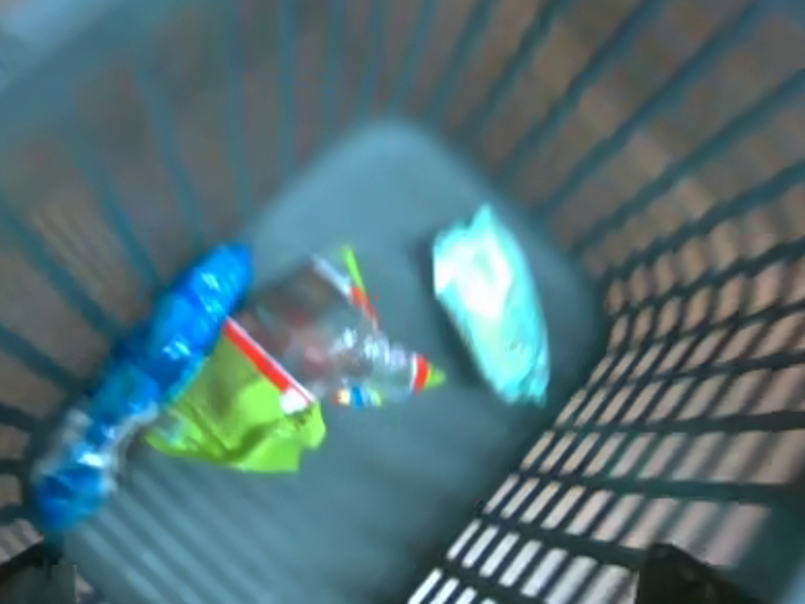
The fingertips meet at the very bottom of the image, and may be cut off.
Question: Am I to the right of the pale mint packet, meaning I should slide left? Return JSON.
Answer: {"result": false}

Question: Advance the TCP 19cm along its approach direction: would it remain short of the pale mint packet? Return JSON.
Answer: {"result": true}

